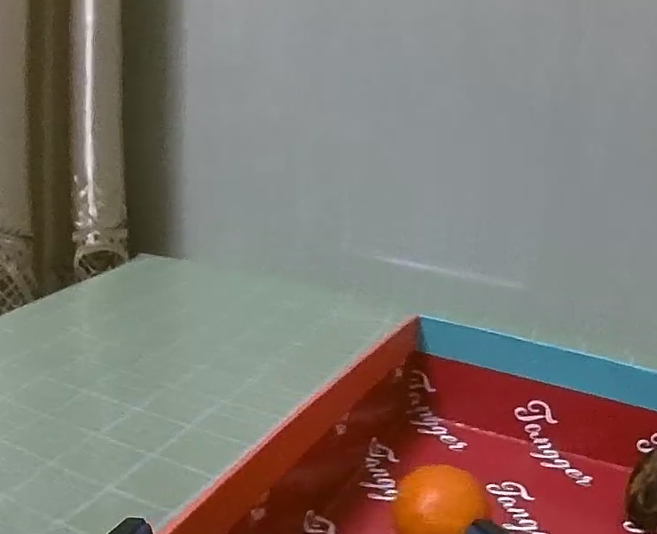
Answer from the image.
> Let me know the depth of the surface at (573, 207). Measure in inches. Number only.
20.9
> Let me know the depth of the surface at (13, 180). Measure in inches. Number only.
24.1
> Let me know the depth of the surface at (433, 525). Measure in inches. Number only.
9.2
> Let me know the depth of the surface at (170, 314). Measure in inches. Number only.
19.5
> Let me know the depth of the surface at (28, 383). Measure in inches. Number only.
14.5
